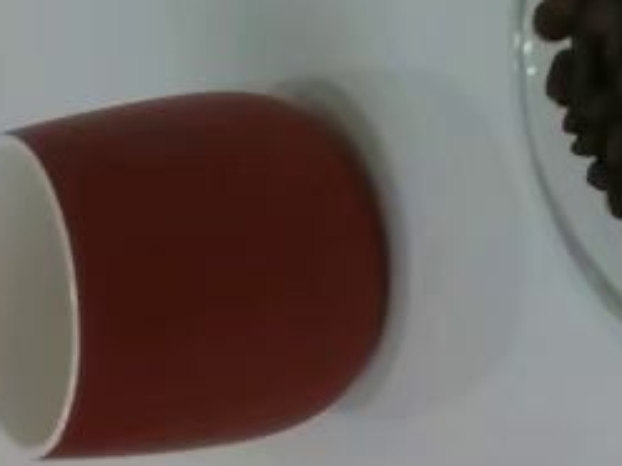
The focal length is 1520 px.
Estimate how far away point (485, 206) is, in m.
0.364
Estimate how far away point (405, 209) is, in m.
0.390
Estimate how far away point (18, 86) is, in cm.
59.0
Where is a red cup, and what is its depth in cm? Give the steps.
Position in the image: (176, 264)
Edge pixels: (156, 102), (192, 445)
Apparent size = sqrt((192 - 156)^2 + (445 - 102)^2) = 345 px
Actual size ≈ 8.6 cm
Depth = focal length * actual size / apparent size = 1520 * 8.6 / 345 = 37.9 cm
